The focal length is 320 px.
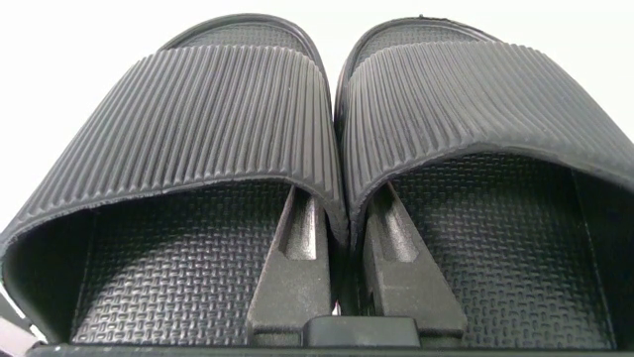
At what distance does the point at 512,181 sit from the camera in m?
0.114

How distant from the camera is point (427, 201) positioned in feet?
0.352

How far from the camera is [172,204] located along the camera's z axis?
104 mm

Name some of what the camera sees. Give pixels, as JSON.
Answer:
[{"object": "black slippers", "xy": [219, 129]}]

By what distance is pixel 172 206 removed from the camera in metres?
0.104

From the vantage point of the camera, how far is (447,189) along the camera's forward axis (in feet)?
0.353

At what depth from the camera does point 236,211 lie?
0.107 m
